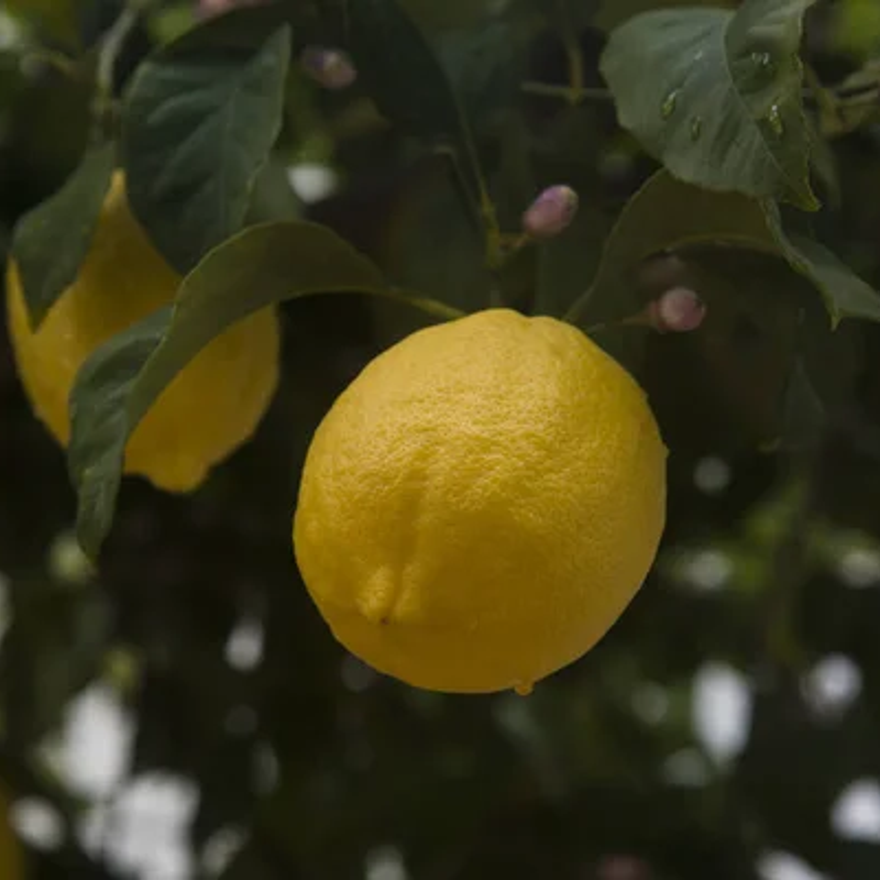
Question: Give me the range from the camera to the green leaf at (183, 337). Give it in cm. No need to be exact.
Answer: approx. 41 cm

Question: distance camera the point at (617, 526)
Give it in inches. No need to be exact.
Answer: approx. 16 in

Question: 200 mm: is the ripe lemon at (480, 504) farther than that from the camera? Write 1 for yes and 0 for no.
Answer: 1

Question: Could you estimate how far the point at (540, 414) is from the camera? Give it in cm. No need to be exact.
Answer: approx. 40 cm

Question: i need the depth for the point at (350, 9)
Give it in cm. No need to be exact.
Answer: approx. 46 cm

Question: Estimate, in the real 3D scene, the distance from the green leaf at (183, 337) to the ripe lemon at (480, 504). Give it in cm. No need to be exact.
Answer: approx. 7 cm

